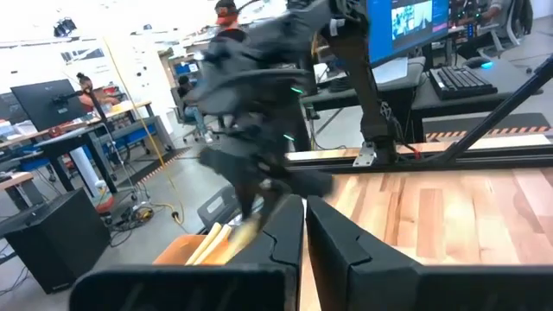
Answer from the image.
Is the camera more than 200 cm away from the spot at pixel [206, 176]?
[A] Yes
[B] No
A
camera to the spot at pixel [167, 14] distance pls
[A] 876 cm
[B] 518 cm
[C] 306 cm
B
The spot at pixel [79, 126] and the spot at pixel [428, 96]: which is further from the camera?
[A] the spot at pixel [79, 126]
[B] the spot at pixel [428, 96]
A
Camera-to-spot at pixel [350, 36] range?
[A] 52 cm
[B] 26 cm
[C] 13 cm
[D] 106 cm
A
